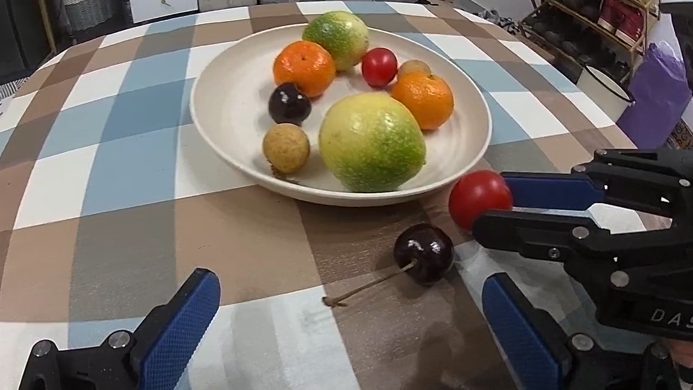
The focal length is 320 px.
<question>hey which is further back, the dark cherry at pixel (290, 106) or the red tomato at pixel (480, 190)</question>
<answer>the dark cherry</answer>
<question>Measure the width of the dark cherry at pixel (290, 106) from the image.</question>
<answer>about 1.1 in</answer>
